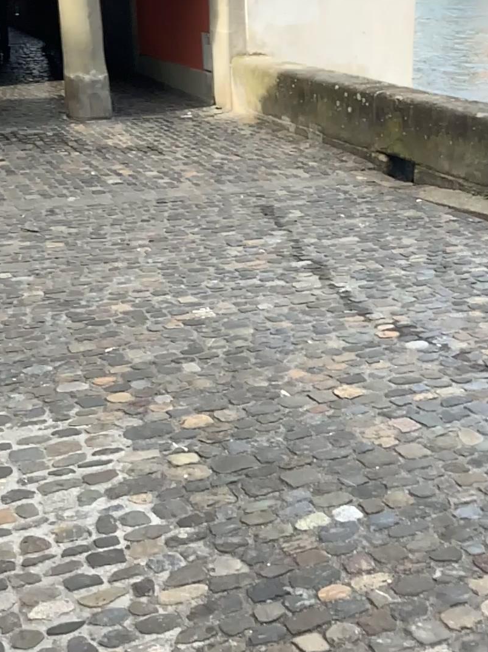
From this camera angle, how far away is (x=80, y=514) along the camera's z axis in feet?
9.12

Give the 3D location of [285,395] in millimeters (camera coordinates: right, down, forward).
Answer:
(149, 254, 3522)

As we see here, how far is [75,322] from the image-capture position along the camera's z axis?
13.8 ft

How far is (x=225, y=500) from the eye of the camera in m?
2.84

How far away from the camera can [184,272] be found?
16.0 ft

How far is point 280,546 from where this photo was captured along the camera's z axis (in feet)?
8.59

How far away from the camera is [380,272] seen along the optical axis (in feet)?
16.2

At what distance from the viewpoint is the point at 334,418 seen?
3347 mm

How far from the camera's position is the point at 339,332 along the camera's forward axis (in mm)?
4129

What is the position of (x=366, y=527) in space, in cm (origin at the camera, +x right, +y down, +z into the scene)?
(34, 57, 270)

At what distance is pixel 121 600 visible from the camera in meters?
2.41

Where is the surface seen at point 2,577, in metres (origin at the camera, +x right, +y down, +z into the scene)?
(-0.61, 0.63, 2.49)
